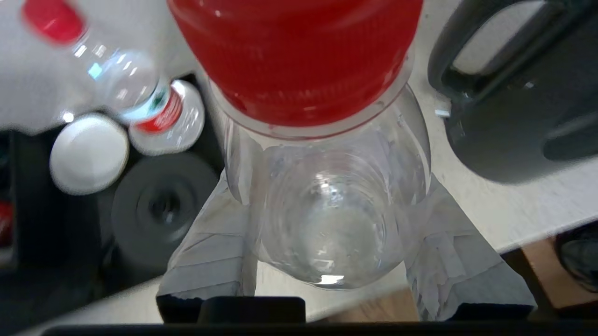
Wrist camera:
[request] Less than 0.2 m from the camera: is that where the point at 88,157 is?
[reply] No
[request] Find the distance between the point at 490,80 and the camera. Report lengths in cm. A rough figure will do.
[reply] That's 26 cm.
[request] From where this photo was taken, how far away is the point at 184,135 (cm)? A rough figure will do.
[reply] Estimated at 35 cm.
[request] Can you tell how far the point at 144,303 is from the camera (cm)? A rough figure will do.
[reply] Approximately 33 cm.
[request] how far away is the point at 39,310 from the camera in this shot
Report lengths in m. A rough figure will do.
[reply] Somewhere near 0.33 m.
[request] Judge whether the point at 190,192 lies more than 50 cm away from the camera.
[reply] No
